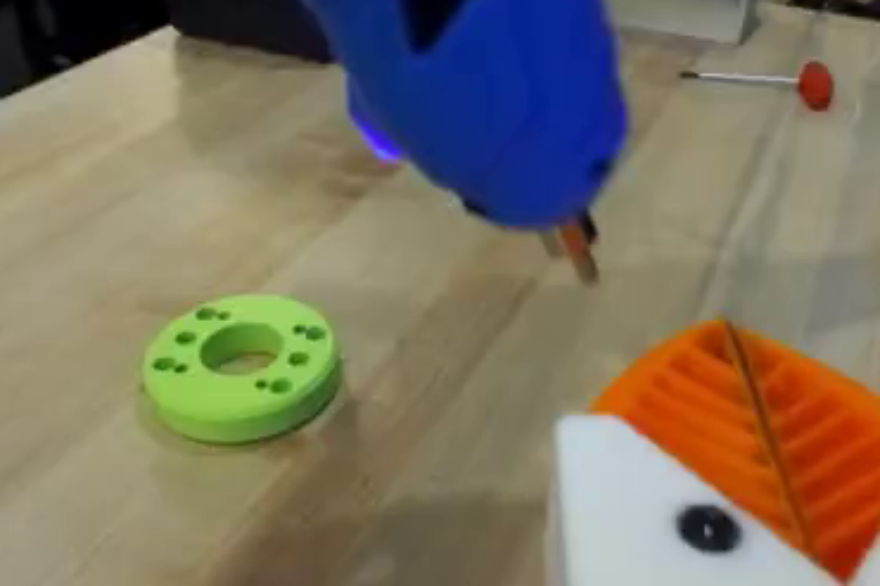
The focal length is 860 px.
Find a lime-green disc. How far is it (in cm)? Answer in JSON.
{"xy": [243, 359], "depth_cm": 42.6}
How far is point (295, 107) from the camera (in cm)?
66.1
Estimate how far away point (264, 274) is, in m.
0.488
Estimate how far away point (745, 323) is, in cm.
47.2
